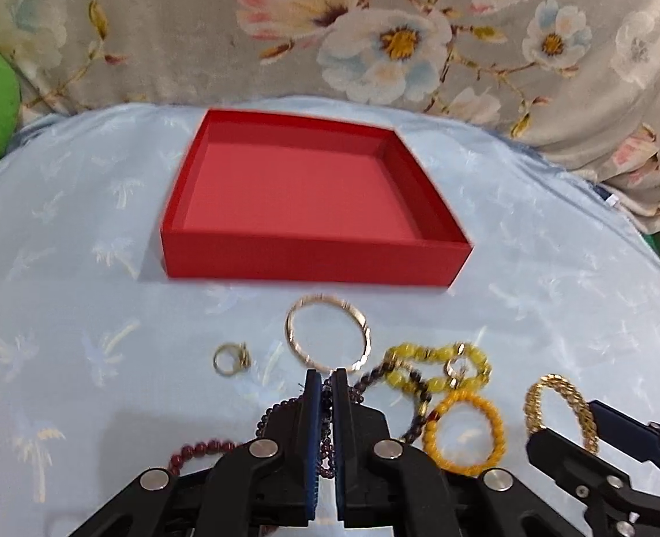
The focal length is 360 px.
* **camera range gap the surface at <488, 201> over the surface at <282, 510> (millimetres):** 397
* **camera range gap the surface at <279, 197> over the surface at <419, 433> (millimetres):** 155
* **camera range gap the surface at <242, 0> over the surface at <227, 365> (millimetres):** 181
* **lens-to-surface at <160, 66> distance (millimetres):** 439
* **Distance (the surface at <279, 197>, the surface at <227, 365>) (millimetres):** 194
